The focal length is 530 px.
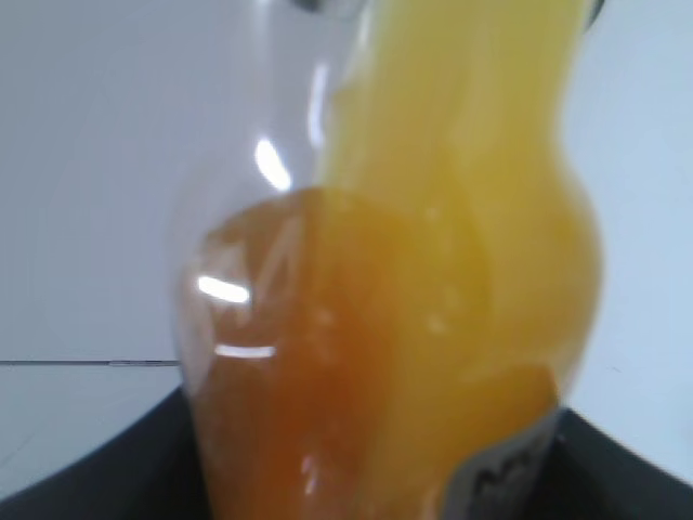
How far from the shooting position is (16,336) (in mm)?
342

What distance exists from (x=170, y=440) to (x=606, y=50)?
0.25 metres

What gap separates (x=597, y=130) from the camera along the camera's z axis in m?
0.25

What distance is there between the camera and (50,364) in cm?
35.6

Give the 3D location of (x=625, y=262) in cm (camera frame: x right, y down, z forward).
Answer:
(11.7, 0.8, 22.9)

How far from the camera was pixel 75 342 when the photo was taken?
0.35 metres

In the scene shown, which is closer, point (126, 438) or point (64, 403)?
point (126, 438)

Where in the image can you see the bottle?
[410,324]

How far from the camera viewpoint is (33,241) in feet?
1.06

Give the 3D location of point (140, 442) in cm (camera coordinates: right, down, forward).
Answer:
(-3.1, 2.9, 7.9)

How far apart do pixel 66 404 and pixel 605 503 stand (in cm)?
38.1

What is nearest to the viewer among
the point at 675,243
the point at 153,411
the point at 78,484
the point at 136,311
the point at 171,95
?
the point at 78,484

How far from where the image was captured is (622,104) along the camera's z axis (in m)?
0.24

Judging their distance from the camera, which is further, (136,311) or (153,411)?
(136,311)

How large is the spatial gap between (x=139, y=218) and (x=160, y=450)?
268 mm

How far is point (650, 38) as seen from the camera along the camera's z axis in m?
0.23

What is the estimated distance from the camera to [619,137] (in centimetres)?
23.9
